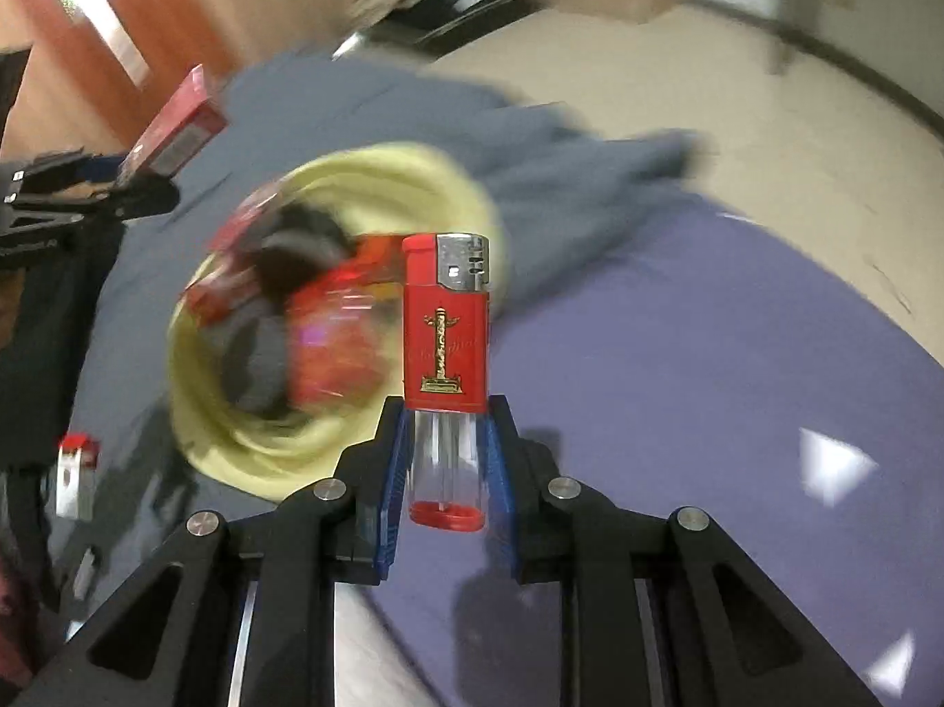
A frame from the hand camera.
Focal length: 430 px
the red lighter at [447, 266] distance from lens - 11.1cm
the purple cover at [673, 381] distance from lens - 24.2cm
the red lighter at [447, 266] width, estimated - 2.1cm
